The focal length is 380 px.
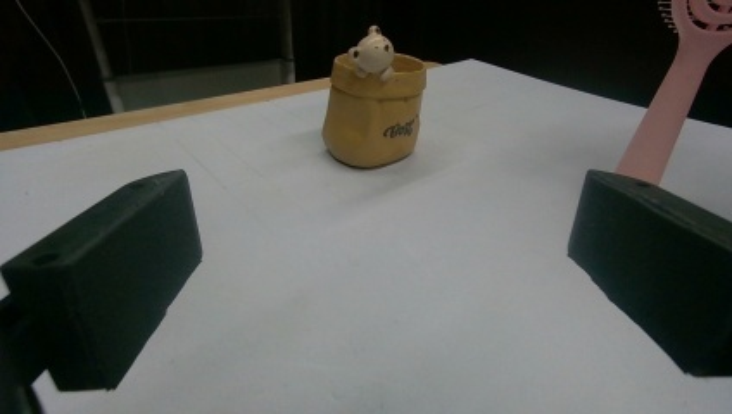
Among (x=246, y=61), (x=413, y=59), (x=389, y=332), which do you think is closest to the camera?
(x=389, y=332)

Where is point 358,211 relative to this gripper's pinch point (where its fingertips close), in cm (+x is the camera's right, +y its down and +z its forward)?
(-1.1, 0.7, 15.5)

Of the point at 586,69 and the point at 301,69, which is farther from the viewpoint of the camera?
the point at 301,69

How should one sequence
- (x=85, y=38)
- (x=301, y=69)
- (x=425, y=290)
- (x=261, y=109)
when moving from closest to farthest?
(x=425, y=290) < (x=261, y=109) < (x=85, y=38) < (x=301, y=69)

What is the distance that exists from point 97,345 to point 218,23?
1.854 m

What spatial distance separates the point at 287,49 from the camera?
5.824 feet

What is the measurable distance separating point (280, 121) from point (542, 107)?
329mm

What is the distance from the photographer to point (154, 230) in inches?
2.84

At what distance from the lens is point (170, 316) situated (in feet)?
0.585

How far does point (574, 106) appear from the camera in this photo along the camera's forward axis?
0.493 m

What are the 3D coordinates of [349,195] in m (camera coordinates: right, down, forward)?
(-0.013, -0.009, 0.279)

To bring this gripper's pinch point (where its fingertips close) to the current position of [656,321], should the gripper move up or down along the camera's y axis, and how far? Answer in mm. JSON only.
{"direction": "down", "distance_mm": 26}

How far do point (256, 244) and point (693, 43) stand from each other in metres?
0.293

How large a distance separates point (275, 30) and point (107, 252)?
1928mm

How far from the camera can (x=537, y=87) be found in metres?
0.554

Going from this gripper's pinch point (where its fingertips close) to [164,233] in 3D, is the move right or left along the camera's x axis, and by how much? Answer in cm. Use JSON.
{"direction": "left", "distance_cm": 4.5}

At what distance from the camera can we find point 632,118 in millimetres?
468

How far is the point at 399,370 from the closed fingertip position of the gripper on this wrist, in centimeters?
9.5

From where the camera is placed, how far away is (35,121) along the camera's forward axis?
4.397 ft

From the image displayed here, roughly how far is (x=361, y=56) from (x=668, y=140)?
216mm

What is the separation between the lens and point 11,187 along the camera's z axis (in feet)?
0.844

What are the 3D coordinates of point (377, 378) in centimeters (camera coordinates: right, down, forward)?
(0.4, 7.3, 16.0)

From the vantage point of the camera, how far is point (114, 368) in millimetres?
60

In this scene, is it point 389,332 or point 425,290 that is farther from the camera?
point 425,290

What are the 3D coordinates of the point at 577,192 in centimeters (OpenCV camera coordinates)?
(17.2, -1.3, 30.5)

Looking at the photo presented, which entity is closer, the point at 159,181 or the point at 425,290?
the point at 159,181

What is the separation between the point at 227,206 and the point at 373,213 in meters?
0.101
